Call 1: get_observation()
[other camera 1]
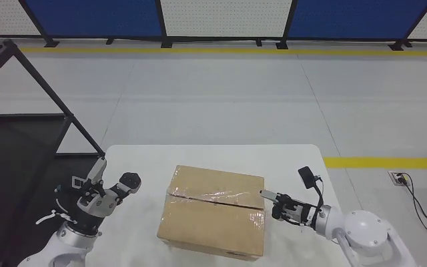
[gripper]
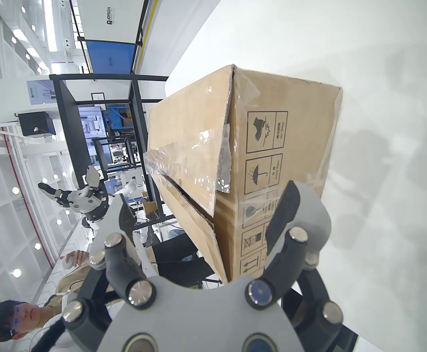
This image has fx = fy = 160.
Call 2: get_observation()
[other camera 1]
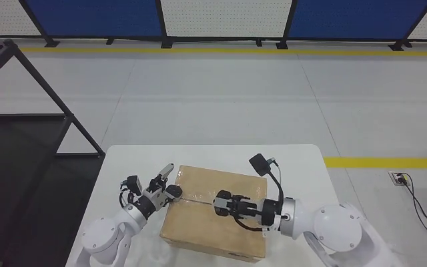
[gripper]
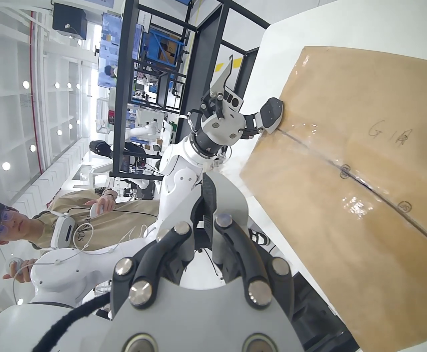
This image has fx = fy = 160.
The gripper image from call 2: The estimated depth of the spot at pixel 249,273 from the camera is 6 centimetres.
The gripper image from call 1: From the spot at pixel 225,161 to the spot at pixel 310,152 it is 11 centimetres.
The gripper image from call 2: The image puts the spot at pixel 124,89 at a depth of 61 centimetres.
